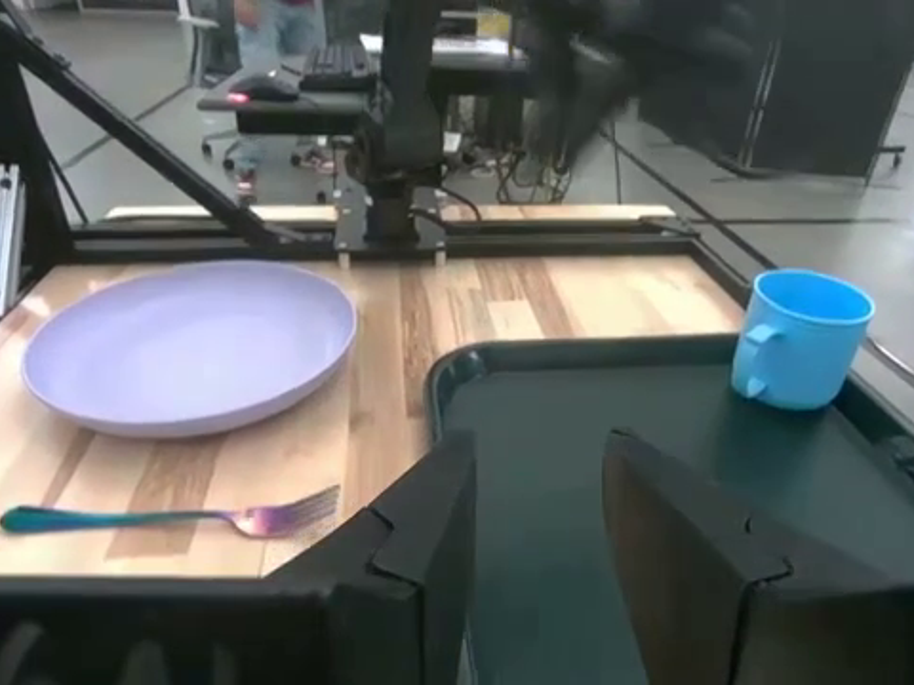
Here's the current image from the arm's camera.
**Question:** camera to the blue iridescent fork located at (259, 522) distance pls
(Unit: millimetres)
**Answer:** 374 mm.

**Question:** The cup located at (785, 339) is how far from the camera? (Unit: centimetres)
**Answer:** 46.2 cm.

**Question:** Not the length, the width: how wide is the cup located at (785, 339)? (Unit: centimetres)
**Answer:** 8.2 cm.

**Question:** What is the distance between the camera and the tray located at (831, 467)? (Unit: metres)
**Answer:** 0.441 m.

